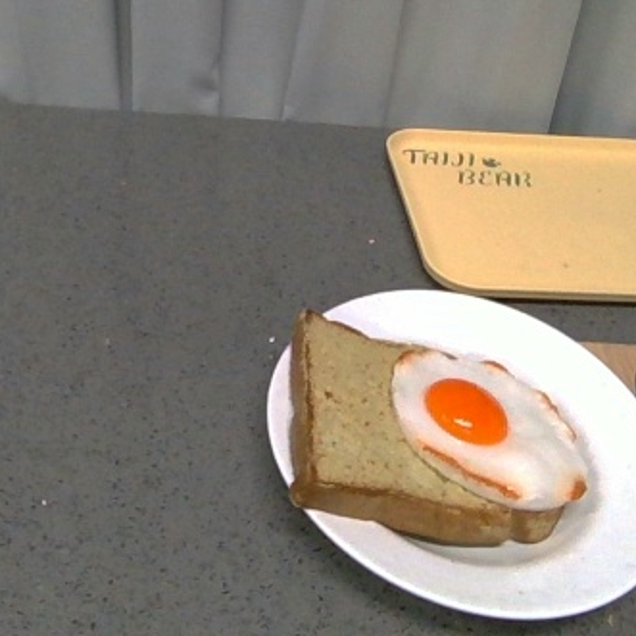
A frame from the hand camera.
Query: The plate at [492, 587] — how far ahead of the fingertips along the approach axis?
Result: 12.5 cm
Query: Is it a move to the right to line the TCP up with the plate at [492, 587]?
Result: Yes
